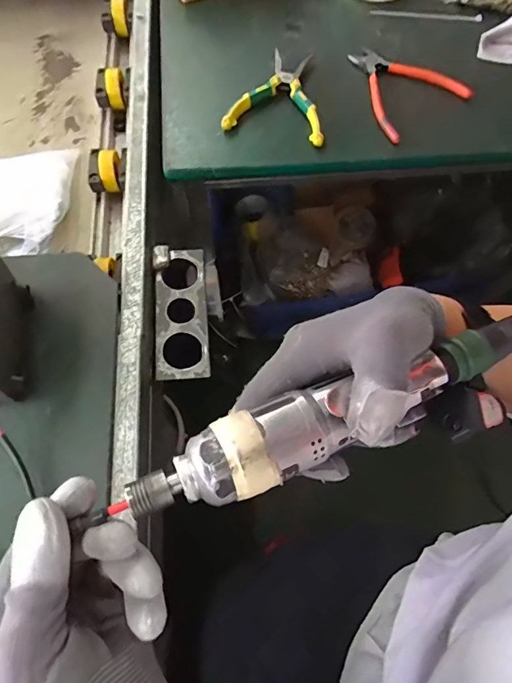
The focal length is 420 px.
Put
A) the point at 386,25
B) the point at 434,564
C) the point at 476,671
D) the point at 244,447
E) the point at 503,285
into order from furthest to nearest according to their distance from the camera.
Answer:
1. the point at 503,285
2. the point at 386,25
3. the point at 434,564
4. the point at 476,671
5. the point at 244,447

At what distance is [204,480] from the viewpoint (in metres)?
0.20

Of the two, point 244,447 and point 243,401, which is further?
point 243,401

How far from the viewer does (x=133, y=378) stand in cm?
38.2

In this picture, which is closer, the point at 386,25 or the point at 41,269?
the point at 41,269

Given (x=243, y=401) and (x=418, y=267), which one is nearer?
(x=243, y=401)

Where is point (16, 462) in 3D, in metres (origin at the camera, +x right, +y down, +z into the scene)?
(-0.197, 0.099, 0.345)

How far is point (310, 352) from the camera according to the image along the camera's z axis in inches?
9.12

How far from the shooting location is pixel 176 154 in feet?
1.57

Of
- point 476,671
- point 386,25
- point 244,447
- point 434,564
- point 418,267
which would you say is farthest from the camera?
point 418,267

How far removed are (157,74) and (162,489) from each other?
51.9 centimetres

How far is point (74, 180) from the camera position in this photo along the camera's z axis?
0.54 meters

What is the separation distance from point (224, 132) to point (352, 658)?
54.9 centimetres

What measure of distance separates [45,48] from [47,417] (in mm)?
594

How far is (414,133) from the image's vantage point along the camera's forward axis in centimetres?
48.5

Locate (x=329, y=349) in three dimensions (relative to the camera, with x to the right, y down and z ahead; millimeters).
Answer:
(39, 4, 226)

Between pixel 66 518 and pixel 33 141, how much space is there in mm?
572

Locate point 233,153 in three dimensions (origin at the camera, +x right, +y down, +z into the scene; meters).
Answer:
(-0.026, -0.217, 0.484)

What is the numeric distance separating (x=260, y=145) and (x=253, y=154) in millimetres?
16

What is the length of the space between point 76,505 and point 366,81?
0.54 metres

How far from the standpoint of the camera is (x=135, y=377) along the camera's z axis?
0.38 meters

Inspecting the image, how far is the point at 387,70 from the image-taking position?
507 millimetres

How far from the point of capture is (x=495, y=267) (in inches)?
35.20
